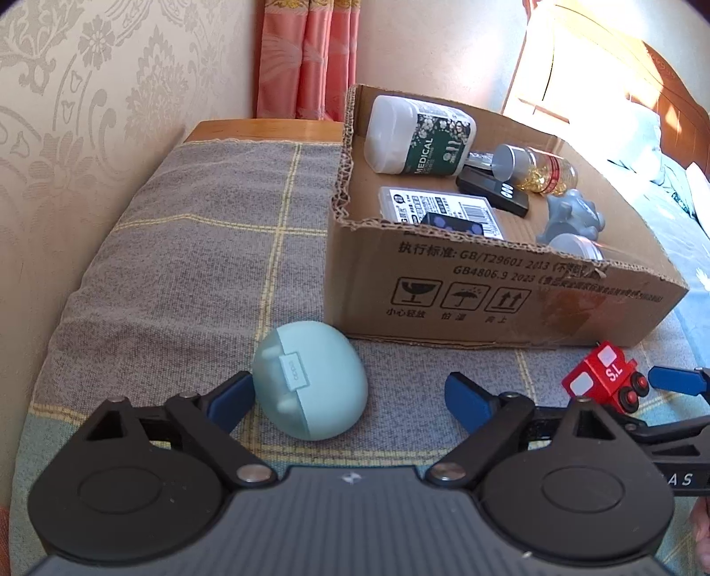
Can you see the capsule bottle? Yes or no? -> Yes
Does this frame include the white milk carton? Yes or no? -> No
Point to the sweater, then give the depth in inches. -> No sweater in this image
Check whether the point at (266, 476) lies at a greater depth than the point at (306, 51). Yes or no? -> No
Say which is more distant from the camera: the point at (377, 386) or the point at (208, 461). -> point at (377, 386)
Is the mint-green earbud case more remote from the camera than the point at (548, 402)? Yes or no? -> No
Which is nearer to the camera, would you say: the point at (576, 131) or the cardboard box at (488, 292)? -> cardboard box at (488, 292)
